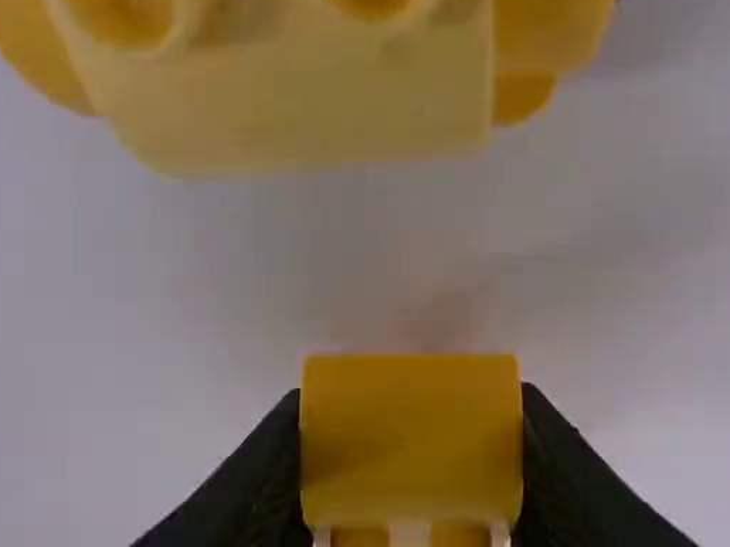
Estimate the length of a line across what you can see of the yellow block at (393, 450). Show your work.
True size: about 3.1 cm
Opposite edges: (301, 450), (522, 450)
Size in pixels = 522 - 301 = 221 px
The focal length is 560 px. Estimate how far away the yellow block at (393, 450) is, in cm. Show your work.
Distance from the camera = focal length * true size / size in pixels = 560 * 3.1 / 221 = 7.9 cm
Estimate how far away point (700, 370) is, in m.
0.122
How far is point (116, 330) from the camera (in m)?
0.113
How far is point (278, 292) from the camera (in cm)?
10.7
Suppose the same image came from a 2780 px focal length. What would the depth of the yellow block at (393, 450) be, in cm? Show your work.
Distance from the camera = focal length * true size / size in pixels = 2780 * 3.1 / 221 = 39.0 cm
